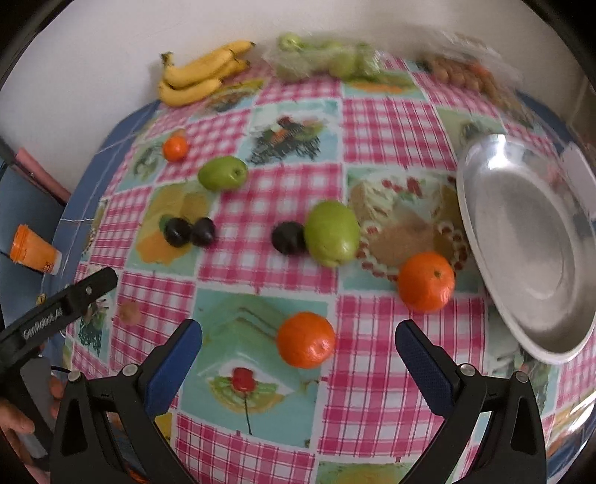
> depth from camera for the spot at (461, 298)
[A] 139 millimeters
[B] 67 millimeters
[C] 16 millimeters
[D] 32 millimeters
A
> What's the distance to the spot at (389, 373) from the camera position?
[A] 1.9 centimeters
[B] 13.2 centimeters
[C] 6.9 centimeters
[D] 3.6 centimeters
B
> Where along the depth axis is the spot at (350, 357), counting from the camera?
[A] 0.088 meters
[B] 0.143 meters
B
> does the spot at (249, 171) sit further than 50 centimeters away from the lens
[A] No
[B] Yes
A
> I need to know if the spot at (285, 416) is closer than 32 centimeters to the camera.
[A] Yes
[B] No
A
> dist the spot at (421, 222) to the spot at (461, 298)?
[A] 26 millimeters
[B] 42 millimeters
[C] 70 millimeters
C
